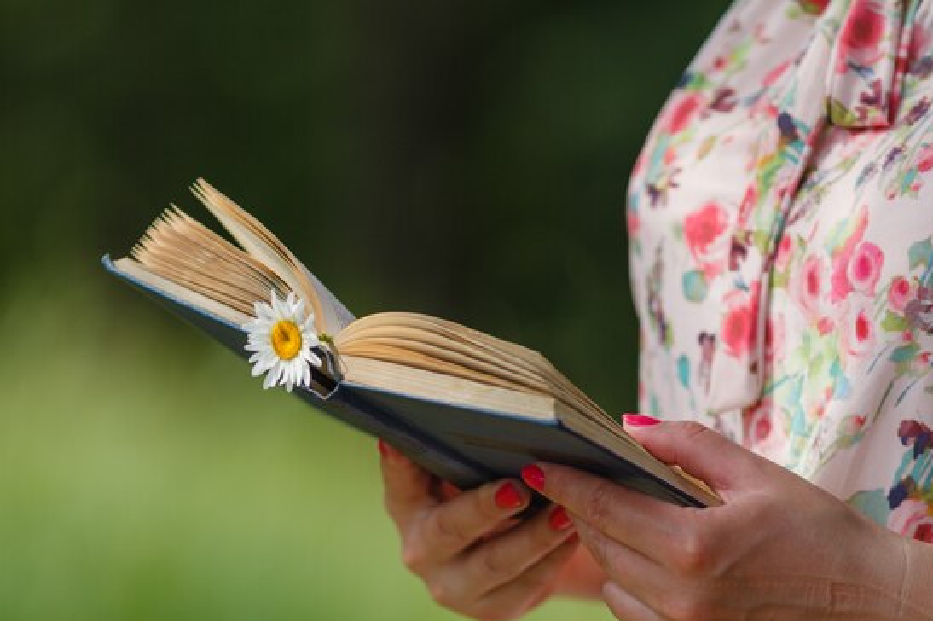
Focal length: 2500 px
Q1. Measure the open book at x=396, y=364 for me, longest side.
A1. about 9.5 inches

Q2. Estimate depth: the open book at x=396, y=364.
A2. about 36.9 inches

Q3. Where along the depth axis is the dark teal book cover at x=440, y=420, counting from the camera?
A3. about 38.2 inches

